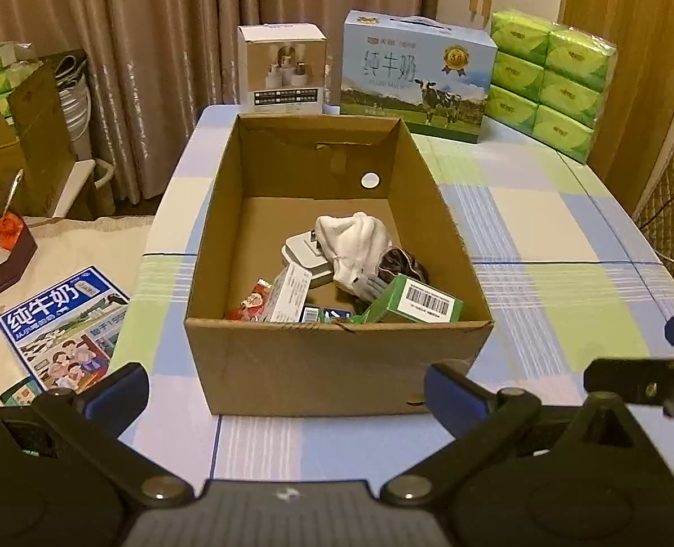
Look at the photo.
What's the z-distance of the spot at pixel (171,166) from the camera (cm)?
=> 173.8 cm
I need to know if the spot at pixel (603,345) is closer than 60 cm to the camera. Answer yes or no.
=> Yes
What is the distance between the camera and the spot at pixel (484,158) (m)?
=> 0.727 m
